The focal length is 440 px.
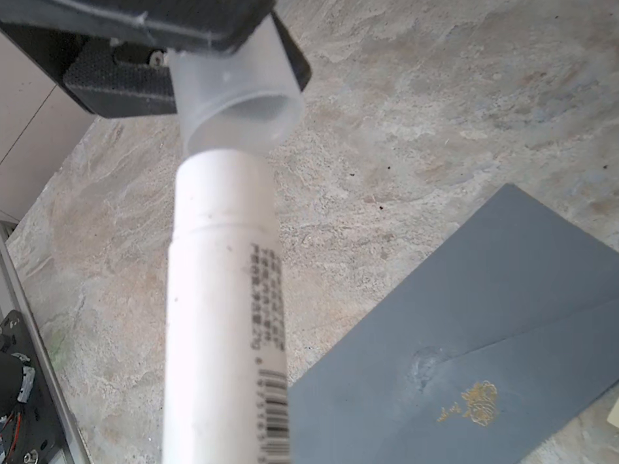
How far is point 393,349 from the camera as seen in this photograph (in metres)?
0.29

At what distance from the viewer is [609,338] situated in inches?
10.19

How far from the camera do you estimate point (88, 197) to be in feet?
1.70

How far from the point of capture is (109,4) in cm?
9.0

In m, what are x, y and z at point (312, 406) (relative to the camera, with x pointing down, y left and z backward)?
(0.112, 0.000, -0.297)

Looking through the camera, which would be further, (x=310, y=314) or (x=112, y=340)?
(x=112, y=340)

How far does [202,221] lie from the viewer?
87 millimetres

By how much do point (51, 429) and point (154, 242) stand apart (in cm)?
19.8

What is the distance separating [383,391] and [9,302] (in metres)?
0.48

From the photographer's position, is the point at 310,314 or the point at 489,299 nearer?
the point at 489,299

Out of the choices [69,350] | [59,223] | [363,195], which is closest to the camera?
[363,195]

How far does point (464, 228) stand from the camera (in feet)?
1.02

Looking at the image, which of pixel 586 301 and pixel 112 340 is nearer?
pixel 586 301

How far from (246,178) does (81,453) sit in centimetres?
38.4

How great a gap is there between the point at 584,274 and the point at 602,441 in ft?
0.27

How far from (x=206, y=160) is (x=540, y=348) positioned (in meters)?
0.24

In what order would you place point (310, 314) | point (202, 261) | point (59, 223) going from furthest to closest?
point (59, 223) → point (310, 314) → point (202, 261)

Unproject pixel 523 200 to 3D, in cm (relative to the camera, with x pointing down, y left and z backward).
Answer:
(-1.5, -12.5, -30.8)

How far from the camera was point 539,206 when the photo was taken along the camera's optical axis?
0.995 feet

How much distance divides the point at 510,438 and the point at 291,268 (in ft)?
0.57

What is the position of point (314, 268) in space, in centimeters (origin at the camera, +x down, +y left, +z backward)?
(2.9, 0.0, -34.6)

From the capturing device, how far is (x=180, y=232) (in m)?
0.09

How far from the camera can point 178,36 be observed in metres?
0.09
